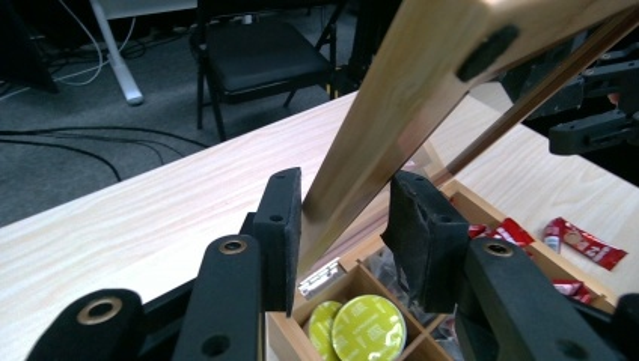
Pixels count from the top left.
<question>What's the distance between the spot at pixel (30,118) and the spot at pixel (353,286) in mm?</question>
<answer>1746</answer>
<question>At what distance from the camera does the spot at pixel (30,118) appear in mm?</question>
<answer>1405</answer>
<question>The spot at pixel (353,286) is how far from the camera in mm?</question>
<answer>273</answer>
